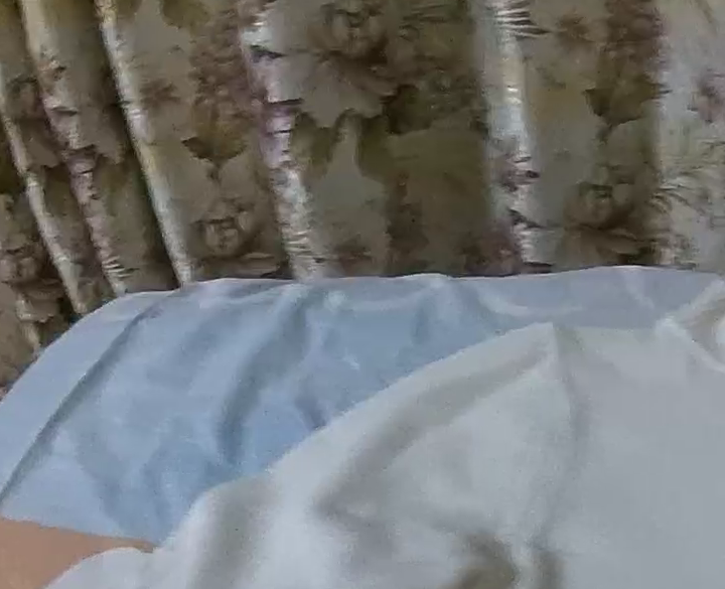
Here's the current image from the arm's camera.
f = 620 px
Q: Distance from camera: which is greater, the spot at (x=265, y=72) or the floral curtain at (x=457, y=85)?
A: The floral curtain at (x=457, y=85)
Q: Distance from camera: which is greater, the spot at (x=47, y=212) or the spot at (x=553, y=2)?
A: The spot at (x=47, y=212)
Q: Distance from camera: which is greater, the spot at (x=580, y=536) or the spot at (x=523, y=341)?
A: The spot at (x=523, y=341)
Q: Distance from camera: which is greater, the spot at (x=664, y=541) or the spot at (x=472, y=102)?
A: The spot at (x=472, y=102)
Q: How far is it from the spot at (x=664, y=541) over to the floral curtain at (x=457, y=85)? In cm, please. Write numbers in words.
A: Fifty-two centimetres
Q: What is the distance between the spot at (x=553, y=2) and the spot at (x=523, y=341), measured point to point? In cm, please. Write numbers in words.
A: Thirty-four centimetres
